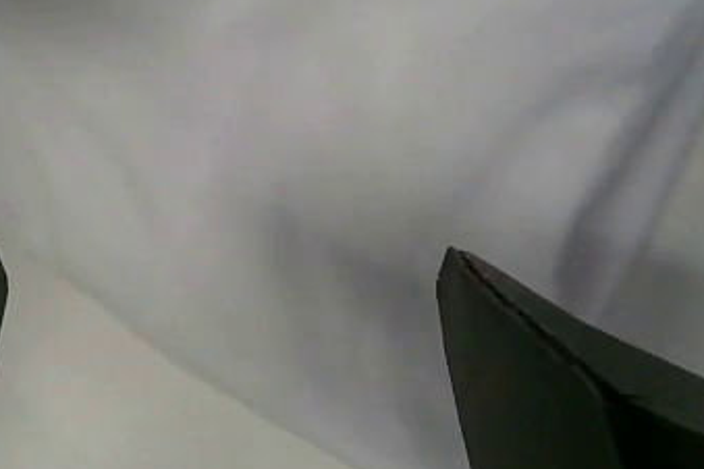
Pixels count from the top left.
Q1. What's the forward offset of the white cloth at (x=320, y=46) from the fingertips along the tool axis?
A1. 0.113 m

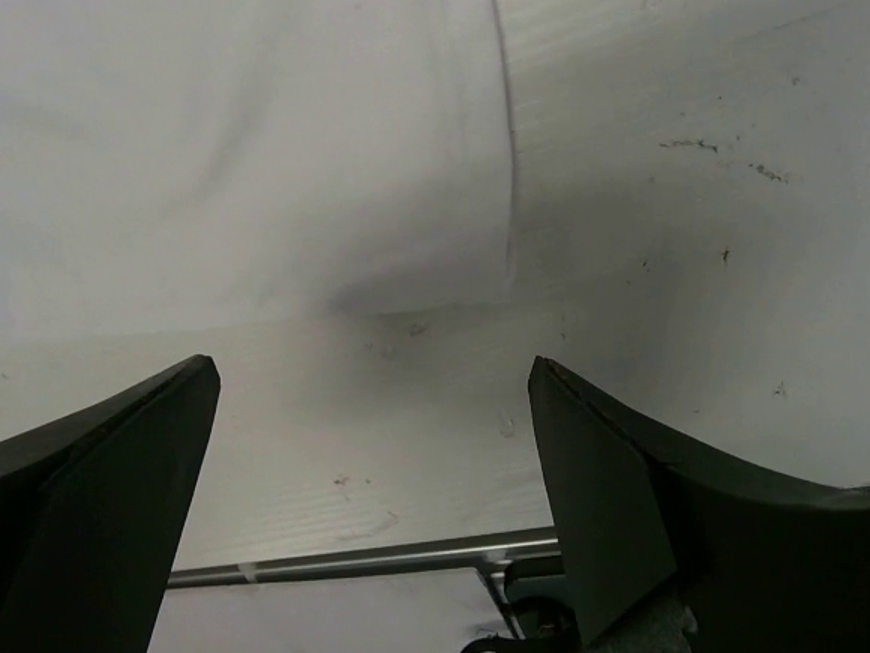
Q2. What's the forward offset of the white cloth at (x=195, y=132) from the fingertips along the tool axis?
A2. 0.077 m

